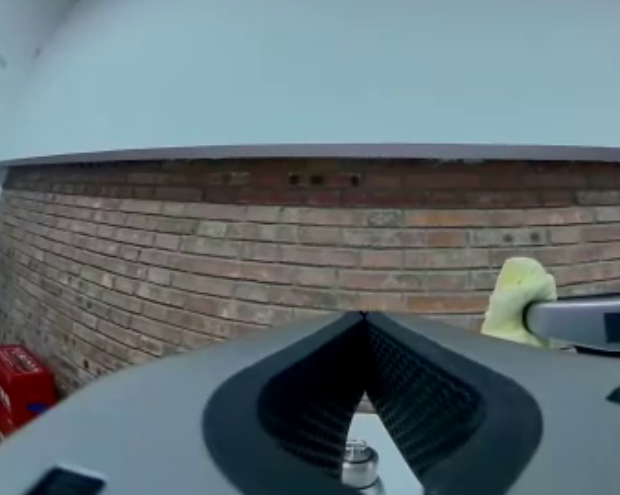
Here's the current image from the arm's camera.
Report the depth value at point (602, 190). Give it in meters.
It's roughly 0.596 m from the lens.
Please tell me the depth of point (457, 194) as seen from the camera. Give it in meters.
It's roughly 0.749 m from the lens.
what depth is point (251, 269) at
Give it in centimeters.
It's roughly 90.5 cm from the lens.
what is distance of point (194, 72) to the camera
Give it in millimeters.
Maybe 932 mm.
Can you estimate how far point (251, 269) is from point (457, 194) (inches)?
26.7 in
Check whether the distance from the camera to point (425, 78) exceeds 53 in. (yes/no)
No.
